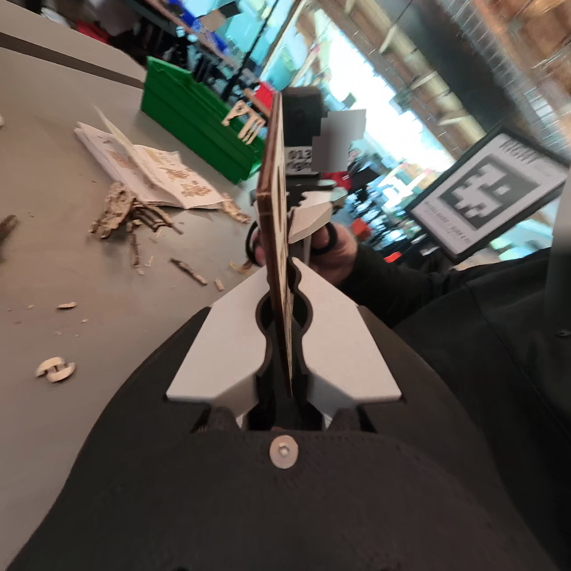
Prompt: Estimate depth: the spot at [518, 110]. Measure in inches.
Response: 128.5 inches

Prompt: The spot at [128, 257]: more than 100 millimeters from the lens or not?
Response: Yes

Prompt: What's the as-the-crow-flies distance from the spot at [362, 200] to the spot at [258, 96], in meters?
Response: 3.716 meters

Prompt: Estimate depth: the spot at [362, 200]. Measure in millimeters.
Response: 4891 millimeters

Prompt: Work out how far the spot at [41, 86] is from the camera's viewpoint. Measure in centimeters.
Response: 37.5 centimeters

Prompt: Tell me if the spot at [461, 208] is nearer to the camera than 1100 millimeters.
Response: Yes

